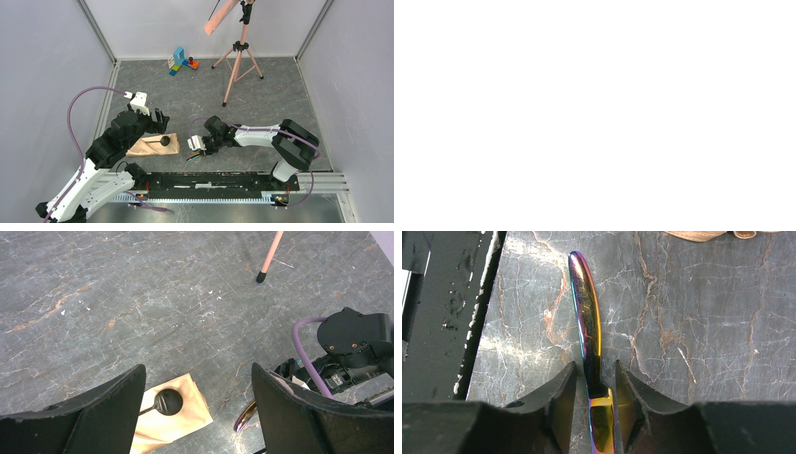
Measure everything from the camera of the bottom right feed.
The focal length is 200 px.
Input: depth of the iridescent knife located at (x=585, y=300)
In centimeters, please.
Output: 14cm
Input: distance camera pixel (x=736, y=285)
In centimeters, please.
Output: 16cm
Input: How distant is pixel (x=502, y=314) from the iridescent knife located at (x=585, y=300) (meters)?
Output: 0.06m
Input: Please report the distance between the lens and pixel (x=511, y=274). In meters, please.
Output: 0.14m
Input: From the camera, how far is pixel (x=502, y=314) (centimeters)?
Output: 15cm
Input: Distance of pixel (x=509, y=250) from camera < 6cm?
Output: no
